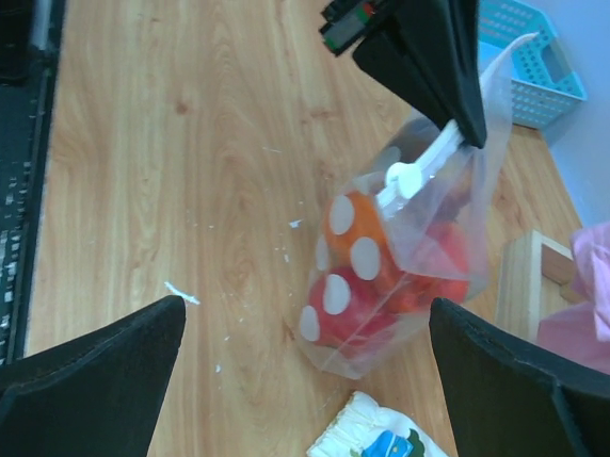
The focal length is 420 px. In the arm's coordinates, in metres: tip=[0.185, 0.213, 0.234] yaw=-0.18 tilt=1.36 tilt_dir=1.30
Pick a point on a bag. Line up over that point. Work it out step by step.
Bag: pixel (403, 240)
Where the gripper would land: (201, 393)
Offset right in the image ≈ 0.056 m
Offset up in the image ≈ 0.047 m
Image right, in the arm's axes = (cos(yaw), sin(yaw)) = (cos(-0.18), sin(-0.18)) = (0.984, -0.179)
Image up, in the arm's axes = (-sin(yaw), cos(yaw)) = (0.179, 0.984)
Move = offset right × image right + offset up × image up = 0.056 × (0.984, -0.179) + 0.047 × (0.179, 0.984) = (0.064, 0.036) m
New position = tip + move = (0.185, 0.213) + (0.064, 0.036) = (0.249, 0.249) m
Distance to move = √(0.064² + 0.036²) = 0.073 m
Already lined up (within 0.02 m)? 0.073 ≥ 0.02, so no
